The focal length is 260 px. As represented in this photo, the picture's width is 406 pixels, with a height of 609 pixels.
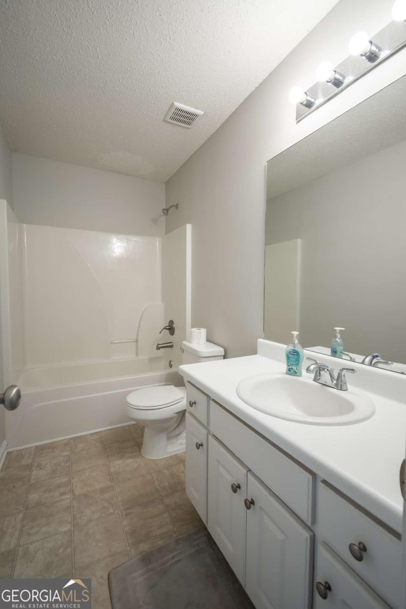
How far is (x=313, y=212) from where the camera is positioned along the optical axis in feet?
3.98

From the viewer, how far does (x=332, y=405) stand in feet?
3.08

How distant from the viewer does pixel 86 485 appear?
1.60 m

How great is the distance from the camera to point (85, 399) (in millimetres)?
2160

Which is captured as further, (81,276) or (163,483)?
(81,276)

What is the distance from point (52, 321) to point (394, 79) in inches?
115

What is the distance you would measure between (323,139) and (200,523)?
1988 millimetres

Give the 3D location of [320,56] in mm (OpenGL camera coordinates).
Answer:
(531, 1120, -1155)

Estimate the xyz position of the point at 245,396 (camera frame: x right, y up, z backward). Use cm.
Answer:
(15, -33, -91)

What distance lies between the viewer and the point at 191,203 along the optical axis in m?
2.39

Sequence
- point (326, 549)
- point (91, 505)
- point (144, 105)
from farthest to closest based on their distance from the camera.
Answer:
point (144, 105), point (91, 505), point (326, 549)

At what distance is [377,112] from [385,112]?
1.3 inches

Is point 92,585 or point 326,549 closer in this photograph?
point 326,549

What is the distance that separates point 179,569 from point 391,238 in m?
1.60

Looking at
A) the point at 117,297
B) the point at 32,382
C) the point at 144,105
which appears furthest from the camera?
the point at 117,297

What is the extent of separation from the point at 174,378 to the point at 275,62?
7.83 feet

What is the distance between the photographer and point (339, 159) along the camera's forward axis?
3.59 ft

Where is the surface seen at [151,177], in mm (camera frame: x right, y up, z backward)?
(-576, 1427, -2889)

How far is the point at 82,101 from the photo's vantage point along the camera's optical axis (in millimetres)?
1700

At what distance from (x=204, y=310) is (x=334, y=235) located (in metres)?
1.27

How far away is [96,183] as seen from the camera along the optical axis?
270 cm

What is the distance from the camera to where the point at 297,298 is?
1.31m

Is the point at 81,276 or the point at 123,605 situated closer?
the point at 123,605
